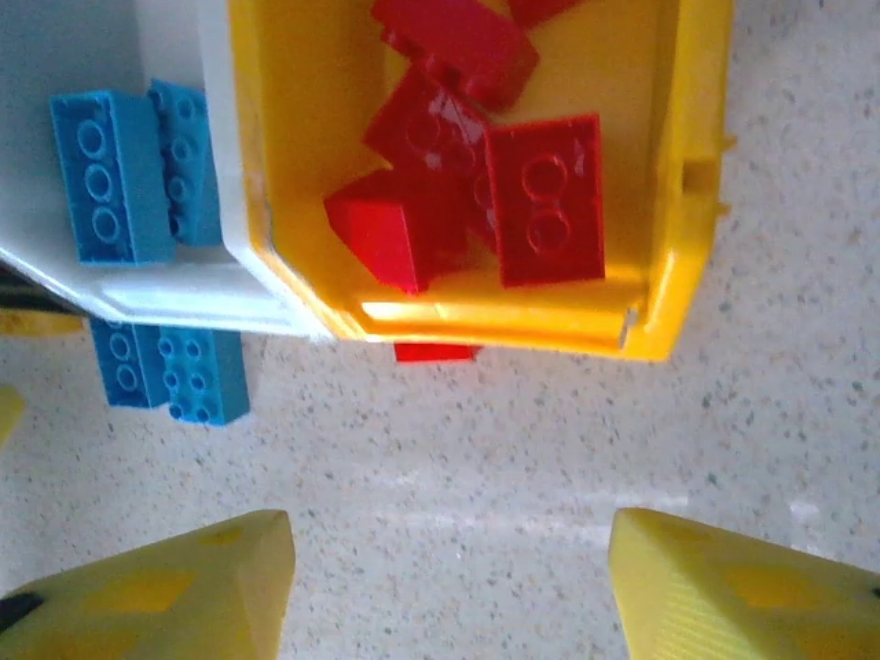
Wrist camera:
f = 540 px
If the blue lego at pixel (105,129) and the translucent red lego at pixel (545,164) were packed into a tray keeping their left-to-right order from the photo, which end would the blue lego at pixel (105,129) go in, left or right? left
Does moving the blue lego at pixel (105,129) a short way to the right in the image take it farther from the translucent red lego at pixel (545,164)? no
